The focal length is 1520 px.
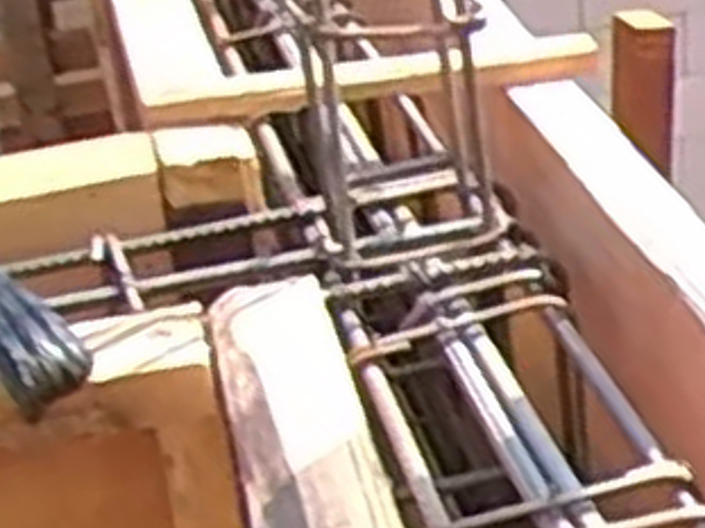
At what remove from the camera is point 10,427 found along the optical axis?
790mm

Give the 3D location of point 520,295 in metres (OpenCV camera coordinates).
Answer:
(0.101, 0.019, 0.922)

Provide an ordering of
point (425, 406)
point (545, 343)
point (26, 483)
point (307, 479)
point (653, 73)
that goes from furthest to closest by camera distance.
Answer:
point (653, 73)
point (425, 406)
point (545, 343)
point (26, 483)
point (307, 479)

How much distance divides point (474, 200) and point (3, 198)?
12.36 inches

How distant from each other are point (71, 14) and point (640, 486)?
194.4cm

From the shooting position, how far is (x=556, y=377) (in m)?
0.98

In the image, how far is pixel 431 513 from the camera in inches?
30.26

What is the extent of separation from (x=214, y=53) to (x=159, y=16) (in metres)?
0.06

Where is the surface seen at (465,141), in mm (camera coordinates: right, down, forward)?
(78, -84, 1048)

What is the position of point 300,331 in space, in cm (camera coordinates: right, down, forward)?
(-2.9, 3.8, 85.0)

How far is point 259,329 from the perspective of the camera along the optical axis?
846mm

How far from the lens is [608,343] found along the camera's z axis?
2.961 ft

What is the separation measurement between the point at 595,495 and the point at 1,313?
0.31 metres

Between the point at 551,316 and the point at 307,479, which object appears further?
the point at 551,316

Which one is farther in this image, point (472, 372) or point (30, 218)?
point (30, 218)

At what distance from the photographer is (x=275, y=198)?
3.362ft

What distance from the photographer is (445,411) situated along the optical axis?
137.1 cm

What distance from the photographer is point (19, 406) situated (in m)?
0.75

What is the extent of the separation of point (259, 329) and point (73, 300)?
0.16 metres

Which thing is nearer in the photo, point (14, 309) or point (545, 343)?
point (14, 309)

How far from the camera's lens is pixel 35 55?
1.39 meters

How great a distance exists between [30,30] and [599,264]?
0.67 meters

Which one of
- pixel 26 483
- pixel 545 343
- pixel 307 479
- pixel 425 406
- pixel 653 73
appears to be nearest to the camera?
pixel 307 479
